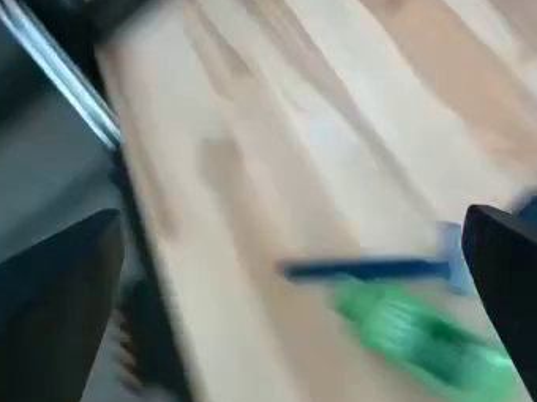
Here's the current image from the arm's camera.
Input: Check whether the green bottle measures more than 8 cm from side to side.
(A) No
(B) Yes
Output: A
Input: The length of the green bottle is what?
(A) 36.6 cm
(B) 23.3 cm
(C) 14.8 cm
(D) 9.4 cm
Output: D
